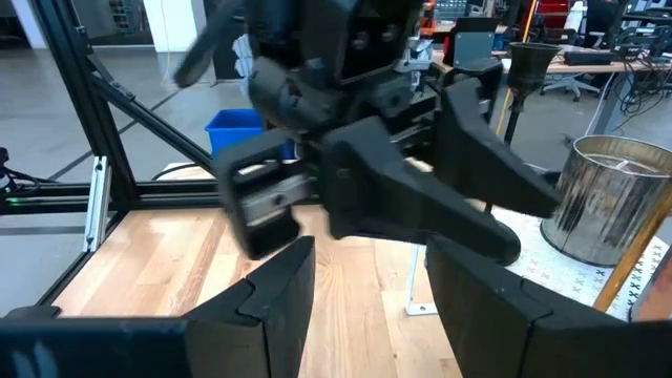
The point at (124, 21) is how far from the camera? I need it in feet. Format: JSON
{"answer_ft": 15.3}
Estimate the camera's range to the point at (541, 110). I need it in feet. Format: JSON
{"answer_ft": 11.3}
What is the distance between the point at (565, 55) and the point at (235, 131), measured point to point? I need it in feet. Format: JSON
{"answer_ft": 6.9}
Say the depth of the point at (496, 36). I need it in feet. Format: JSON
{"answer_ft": 7.1}
